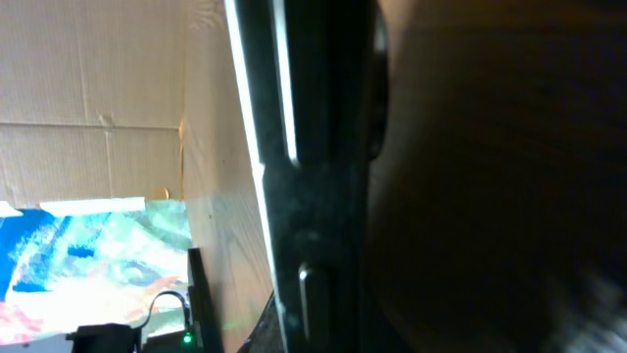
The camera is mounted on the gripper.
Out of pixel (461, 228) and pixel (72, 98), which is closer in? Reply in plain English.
pixel (461, 228)
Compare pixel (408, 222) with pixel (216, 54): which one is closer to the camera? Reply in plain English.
Closer: pixel (408, 222)
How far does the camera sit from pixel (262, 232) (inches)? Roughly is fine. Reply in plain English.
The depth is 9 inches.
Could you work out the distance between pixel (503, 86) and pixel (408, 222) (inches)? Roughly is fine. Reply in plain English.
It comes to 2 inches.
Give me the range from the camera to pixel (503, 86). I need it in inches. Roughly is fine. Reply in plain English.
Around 3 inches.
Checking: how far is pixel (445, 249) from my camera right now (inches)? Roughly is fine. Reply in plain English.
Roughly 3 inches from the viewpoint.
